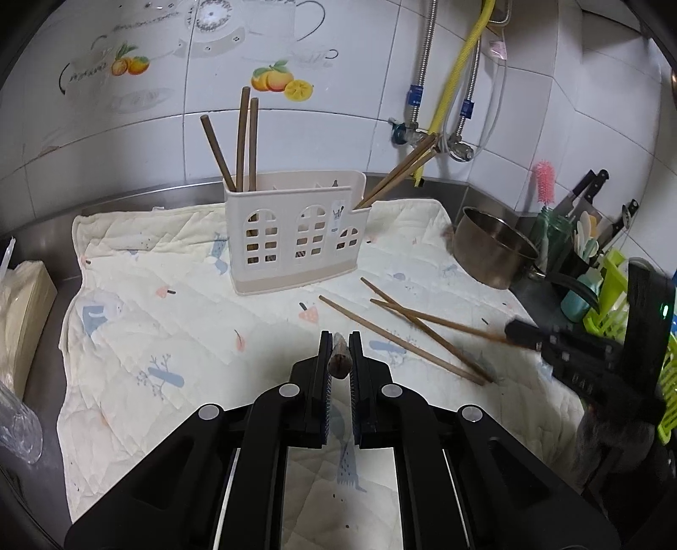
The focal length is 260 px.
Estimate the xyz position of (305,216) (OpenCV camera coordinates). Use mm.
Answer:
(-41, -66, 298)

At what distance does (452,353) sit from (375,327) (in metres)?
0.106

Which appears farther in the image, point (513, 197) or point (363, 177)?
point (513, 197)

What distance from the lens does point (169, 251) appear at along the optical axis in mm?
341

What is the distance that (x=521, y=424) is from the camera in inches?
8.56

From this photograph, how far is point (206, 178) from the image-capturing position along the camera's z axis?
0.352 m

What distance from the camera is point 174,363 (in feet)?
0.739

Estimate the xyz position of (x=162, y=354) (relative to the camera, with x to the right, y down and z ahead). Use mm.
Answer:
(-197, 89, 229)

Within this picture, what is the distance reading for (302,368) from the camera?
0.095 meters

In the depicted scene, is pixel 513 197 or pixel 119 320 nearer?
pixel 119 320

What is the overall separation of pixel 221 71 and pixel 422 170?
43.7cm

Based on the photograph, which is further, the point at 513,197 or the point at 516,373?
the point at 513,197

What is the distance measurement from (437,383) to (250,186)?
0.295 metres

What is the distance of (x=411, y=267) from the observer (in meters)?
0.443

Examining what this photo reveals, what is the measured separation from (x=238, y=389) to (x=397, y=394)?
20.6cm

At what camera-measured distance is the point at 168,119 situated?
266mm

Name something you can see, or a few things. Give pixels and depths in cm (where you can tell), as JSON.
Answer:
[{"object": "green rack", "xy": [614, 271]}, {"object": "yellow hose", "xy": [453, 85], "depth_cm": 36.7}, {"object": "chopstick", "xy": [339, 358], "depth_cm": 12.1}, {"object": "tissue pack", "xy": [21, 305]}, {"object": "steel pot", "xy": [491, 254], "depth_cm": 40.0}, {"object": "cream utensil holder", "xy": [296, 241], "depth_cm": 31.6}]

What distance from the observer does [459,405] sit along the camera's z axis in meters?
0.242
